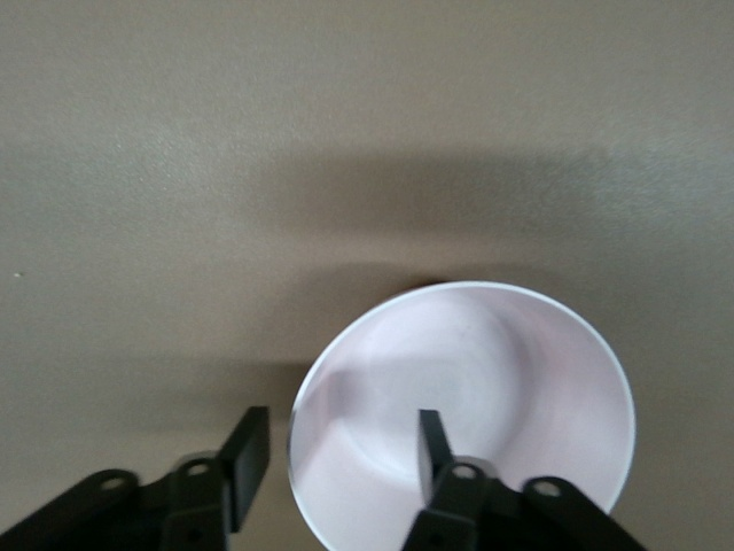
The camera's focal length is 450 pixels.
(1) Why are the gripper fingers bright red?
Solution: They aren't red; they're black.
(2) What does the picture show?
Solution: A pale pinkish-white bowl sits on a plain beige-brown surface, with two black gripper fingers reaching in from the bottom edge.
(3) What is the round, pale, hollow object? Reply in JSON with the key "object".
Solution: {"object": "bowl"}
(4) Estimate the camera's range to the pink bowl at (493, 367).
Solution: Roughly 190 millimeters.
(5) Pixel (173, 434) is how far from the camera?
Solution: Roughly 191 millimeters.
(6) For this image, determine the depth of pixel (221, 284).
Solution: Roughly 179 millimeters.
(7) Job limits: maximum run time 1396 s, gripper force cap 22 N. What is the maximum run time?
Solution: 1396 s
